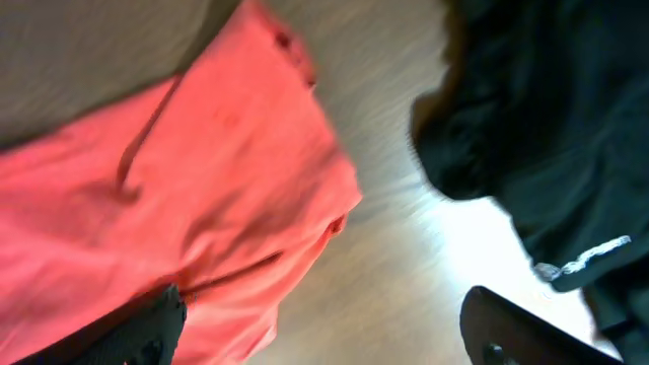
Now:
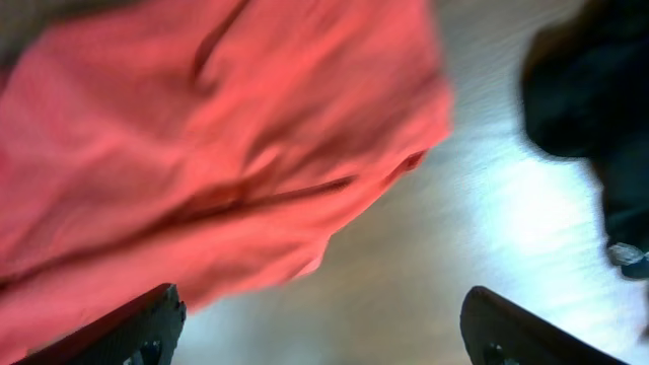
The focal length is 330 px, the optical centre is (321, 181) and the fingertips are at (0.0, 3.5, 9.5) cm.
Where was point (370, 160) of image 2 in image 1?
[294, 233]
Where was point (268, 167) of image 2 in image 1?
[203, 254]
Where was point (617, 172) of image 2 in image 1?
[511, 204]
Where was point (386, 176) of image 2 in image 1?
[315, 243]
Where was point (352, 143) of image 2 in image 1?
[274, 221]
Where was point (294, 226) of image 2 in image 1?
[238, 304]
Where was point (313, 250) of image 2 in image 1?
[263, 323]
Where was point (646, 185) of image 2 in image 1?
[538, 211]
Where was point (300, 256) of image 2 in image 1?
[252, 331]
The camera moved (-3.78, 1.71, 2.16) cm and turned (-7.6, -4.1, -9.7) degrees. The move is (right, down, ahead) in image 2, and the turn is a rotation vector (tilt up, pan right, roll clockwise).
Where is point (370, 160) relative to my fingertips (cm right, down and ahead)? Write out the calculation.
Same point in image 1: (294, 233)
Lens distortion: small
Corrected for the turn = (294, 233) rotated by (7.6, 4.1, 9.7) degrees = (313, 186)
Disparity in x = 313 - 370 = -57 px
Pixels from centre = 313 - 321 = -8 px
Depth = (focal length · move right - pixels from centre · move ahead) / disparity = (330 · (-3.78) - (-8) · 2.16) / (-57) = (-1247.4 - (-17.28)) / (-57) = -1230.12 / (-57) = 21.6 cm
Right of the camera = (x - centre x) · depth / focal length = (370 - 321) · 21.6 / 330 = 3.2 cm
Down from the camera = (y - centre y) · depth / focal length = (160 - 181) · 21.6 / 330 = -1.4 cm
Offset = (right, down, depth) - fingertips = (3.2, -1.4, 21.6) - (0.0, 3.5, 9.5) = (3.2, -4.9, 12.1) cm
Is that point where the fingertips would close? no
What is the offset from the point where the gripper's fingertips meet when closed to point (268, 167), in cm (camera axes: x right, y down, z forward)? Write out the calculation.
Same point in image 1: (203, 254)
Lens distortion: small
Corrected for the turn = (203, 254) rotated by (7.6, 4.1, 9.7) degrees = (224, 190)
Disparity in x = 224 - 268 = -44 px
Pixels from centre = 224 - 321 = -97 px
Depth = (focal length · move right - pixels from centre · move ahead) / disparity = (330 · (-3.78) - (-97) · 2.16) / (-44) = (-1247.4 - (-209.52)) / (-44) = -1037.88 / (-44) = 23.6 cm
Right of the camera = (x - centre x) · depth / focal length = (268 - 321) · 23.6 / 330 = -3.8 cm
Down from the camera = (y - centre y) · depth / focal length = (167 - 181) · 23.6 / 330 = -1.0 cm
Offset = (right, down, depth) - fingertips = (-3.8, -1.0, 23.6) - (0.0, 3.5, 9.5) = (-3.8, -4.5, 14.1) cm
Is that point where the fingertips would close? no
